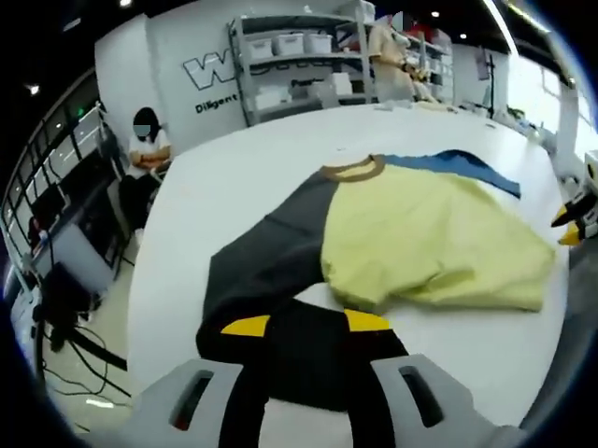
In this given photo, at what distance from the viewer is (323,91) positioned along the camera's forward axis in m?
1.72

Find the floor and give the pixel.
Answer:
(113, 328)

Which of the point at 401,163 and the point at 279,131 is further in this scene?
the point at 279,131

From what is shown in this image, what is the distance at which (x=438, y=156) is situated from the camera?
14.68 inches

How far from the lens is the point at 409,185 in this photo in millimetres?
301

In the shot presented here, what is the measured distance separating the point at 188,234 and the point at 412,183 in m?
0.39

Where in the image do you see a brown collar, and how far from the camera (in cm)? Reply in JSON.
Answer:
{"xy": [353, 171], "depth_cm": 35.0}

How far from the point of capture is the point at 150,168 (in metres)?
1.25

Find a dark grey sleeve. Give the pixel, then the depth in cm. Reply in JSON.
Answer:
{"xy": [271, 271], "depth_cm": 20.2}

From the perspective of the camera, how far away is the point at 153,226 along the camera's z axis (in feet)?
1.09

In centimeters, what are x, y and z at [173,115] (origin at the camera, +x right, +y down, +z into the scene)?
(-154.7, -129.5, 172.2)

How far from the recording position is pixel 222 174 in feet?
1.50

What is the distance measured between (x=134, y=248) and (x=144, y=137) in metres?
1.06

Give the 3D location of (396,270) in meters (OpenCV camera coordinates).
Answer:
(0.089, 0.044, 0.172)

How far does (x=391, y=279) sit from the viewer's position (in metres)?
0.16

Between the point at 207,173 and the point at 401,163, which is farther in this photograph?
the point at 207,173

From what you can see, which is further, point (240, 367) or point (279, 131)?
point (279, 131)

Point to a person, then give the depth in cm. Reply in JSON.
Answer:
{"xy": [148, 154], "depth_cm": 122.3}

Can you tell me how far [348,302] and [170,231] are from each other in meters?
0.32

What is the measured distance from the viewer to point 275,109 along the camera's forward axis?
1.80 metres

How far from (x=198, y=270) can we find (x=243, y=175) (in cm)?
26.1
